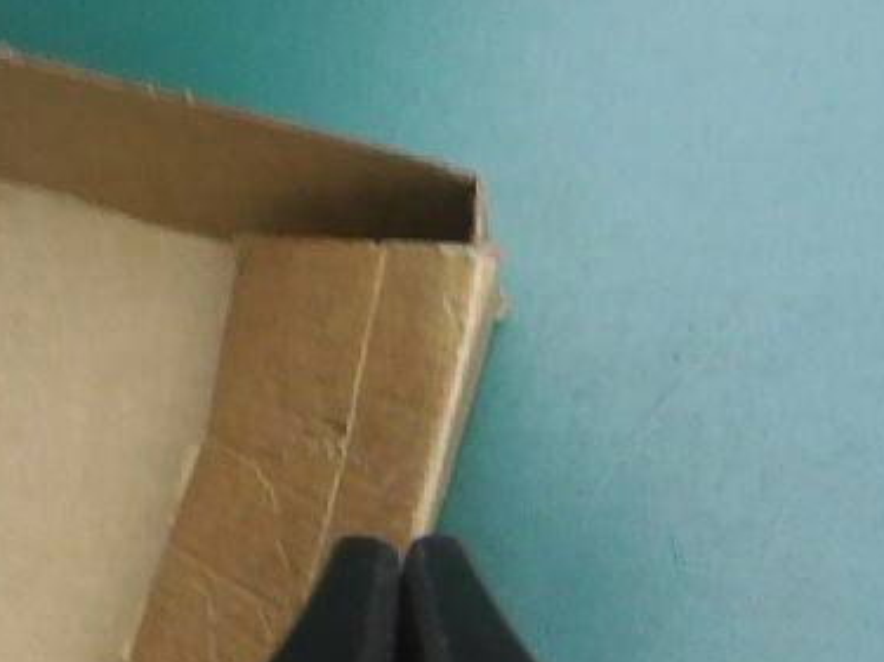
How much more must the gripper move forward for its fingers to be level with the box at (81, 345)?
A: 22.7 centimetres
B: 40.3 centimetres
Answer:
A
Tell me the sideways distance I'd have to cover to line up with the box.
A: left 9.5 centimetres
B: right 9.5 centimetres
Answer:
A
